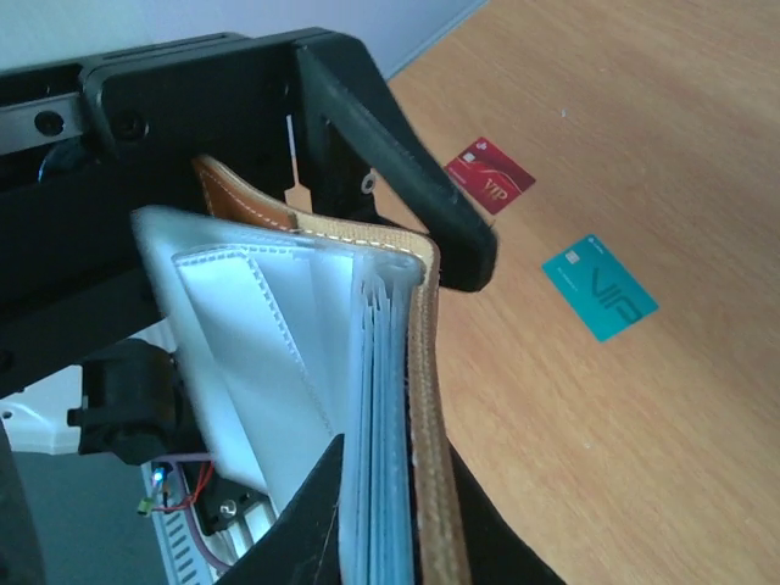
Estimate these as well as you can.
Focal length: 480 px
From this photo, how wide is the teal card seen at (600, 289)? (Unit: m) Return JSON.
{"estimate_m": 0.05}
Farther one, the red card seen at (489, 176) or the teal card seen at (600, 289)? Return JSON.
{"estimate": "red card"}
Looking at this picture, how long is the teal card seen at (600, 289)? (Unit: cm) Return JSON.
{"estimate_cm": 8}
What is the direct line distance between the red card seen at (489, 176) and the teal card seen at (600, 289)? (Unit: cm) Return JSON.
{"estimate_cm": 16}
